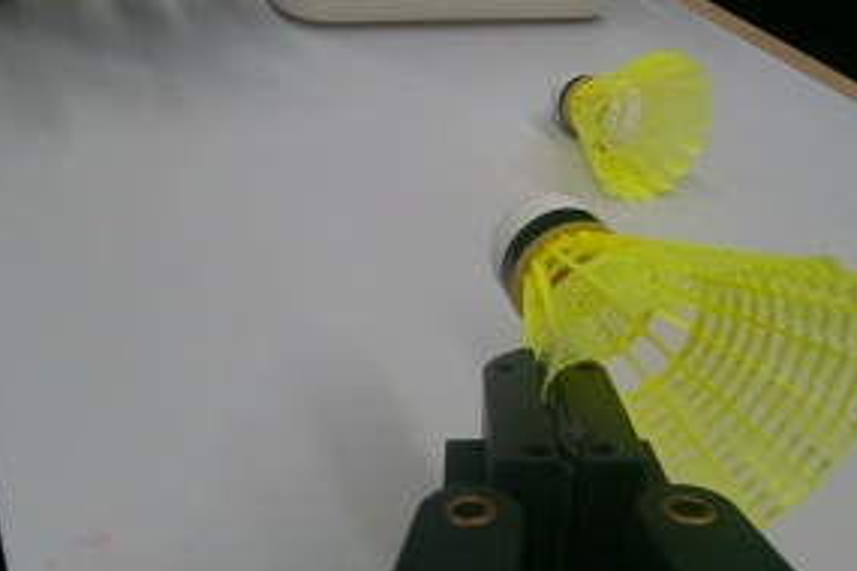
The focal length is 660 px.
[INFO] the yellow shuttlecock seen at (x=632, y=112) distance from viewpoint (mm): 316
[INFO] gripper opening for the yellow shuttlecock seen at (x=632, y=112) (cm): 6.0
